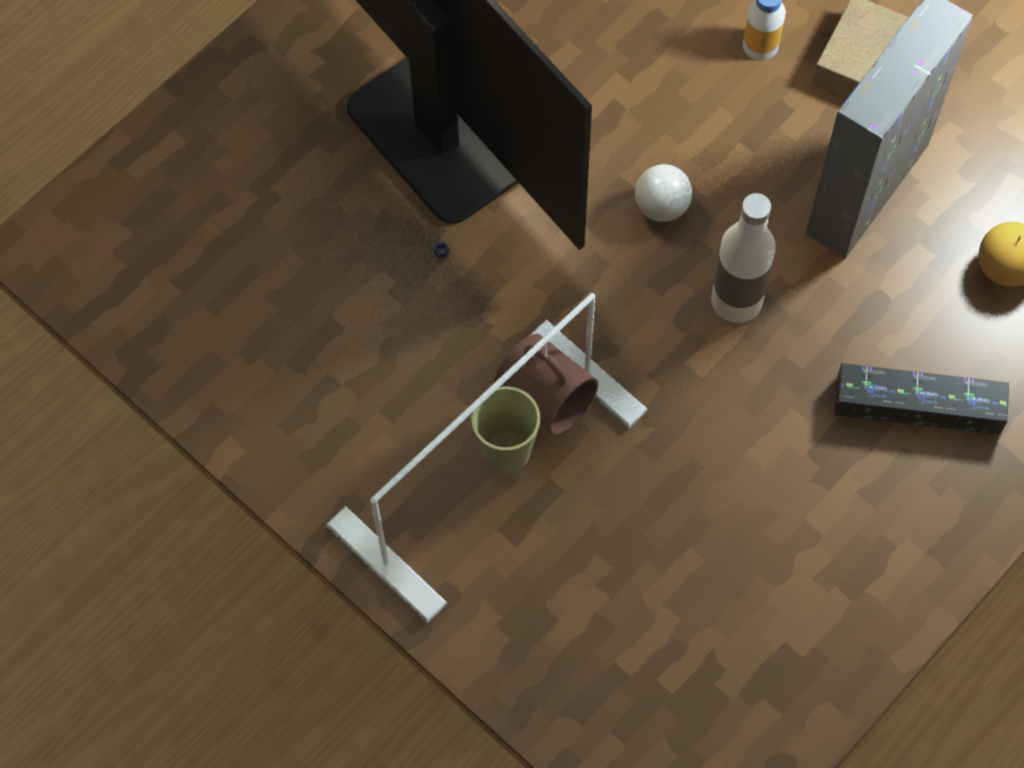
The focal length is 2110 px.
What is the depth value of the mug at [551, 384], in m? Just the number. 2.27
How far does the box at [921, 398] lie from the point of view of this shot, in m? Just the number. 2.36
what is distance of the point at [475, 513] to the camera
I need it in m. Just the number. 2.35
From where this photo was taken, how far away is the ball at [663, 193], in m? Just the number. 2.44
